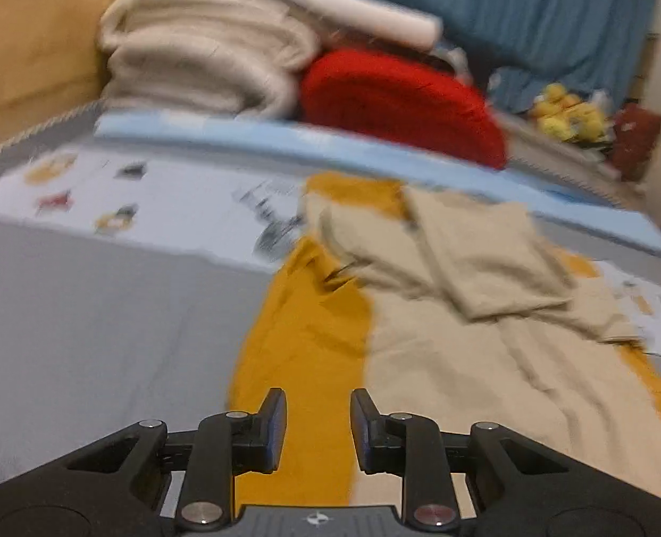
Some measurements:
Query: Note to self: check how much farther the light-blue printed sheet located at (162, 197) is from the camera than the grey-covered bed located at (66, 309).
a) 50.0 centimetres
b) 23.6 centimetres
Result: b
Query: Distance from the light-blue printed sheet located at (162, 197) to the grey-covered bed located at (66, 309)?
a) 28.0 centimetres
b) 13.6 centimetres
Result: a
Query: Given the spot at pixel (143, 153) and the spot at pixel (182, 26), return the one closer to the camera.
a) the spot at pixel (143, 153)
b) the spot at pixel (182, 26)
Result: a
